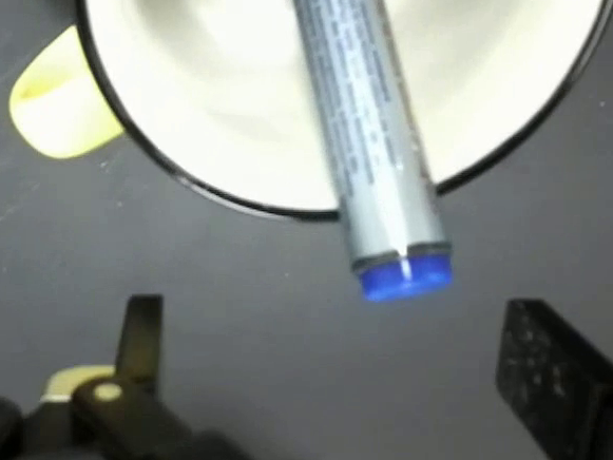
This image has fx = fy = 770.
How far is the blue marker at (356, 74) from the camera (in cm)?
13.8
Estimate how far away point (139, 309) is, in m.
0.15
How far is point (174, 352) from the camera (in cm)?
30.0
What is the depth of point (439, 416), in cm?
32.1
